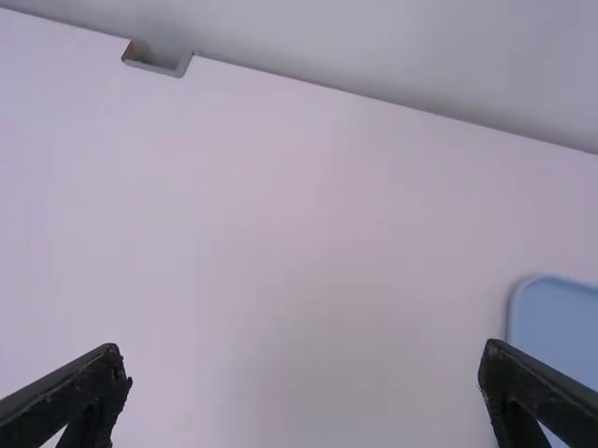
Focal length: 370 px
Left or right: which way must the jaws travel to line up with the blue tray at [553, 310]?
Right
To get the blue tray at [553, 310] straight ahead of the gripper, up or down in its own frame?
Down
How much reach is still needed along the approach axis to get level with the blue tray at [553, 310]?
16.1 centimeters
